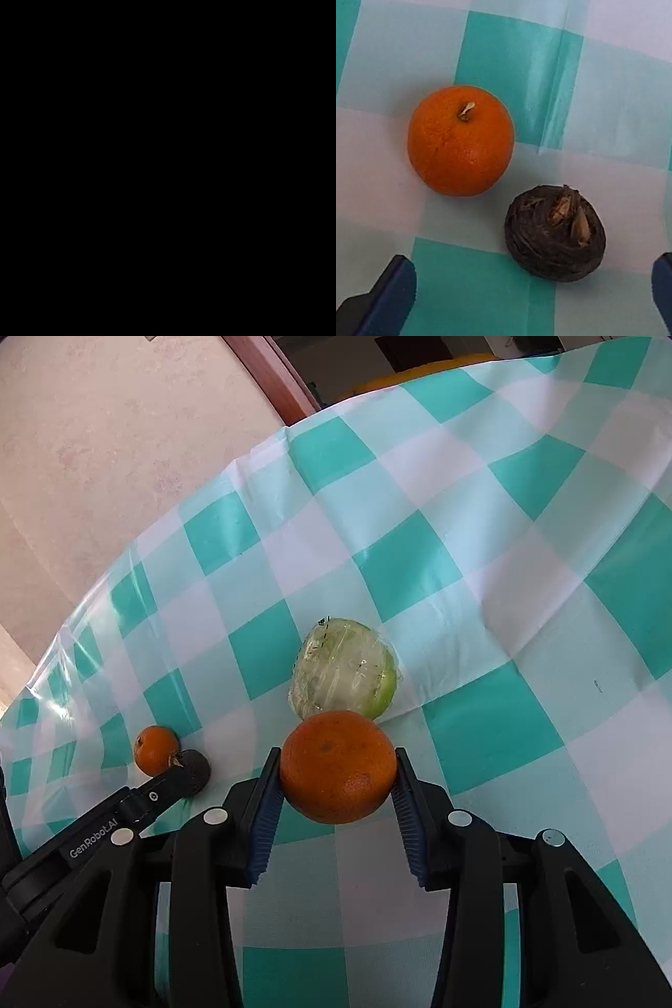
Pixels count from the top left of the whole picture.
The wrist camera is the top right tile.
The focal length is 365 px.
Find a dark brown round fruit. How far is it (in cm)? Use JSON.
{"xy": [554, 241], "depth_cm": 12.7}
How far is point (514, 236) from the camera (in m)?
0.13
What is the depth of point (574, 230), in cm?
13.0
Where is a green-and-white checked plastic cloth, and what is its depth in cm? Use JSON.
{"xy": [596, 13], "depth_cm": 16.6}
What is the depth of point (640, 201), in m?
0.17
